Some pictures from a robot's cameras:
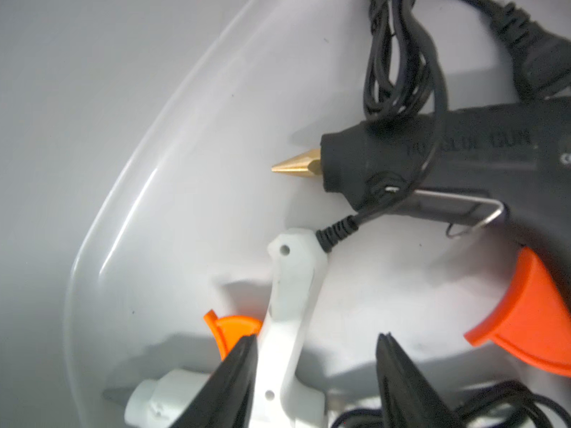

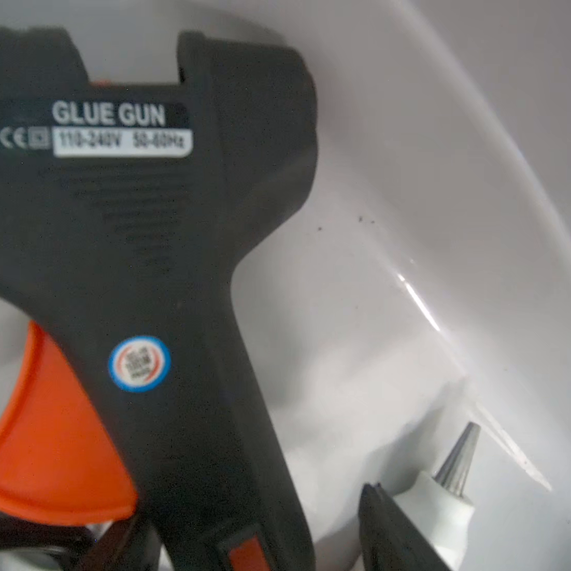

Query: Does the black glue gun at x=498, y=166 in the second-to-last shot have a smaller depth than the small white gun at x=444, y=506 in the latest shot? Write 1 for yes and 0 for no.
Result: 1
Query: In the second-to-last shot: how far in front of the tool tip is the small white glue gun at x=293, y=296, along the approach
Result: 0.017 m.
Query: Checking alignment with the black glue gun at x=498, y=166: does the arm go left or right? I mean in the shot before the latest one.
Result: Right.
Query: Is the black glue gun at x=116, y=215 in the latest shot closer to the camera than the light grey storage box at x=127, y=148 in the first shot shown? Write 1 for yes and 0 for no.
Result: 1
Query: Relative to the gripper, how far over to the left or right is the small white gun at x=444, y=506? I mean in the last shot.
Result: Right 0.062 m.
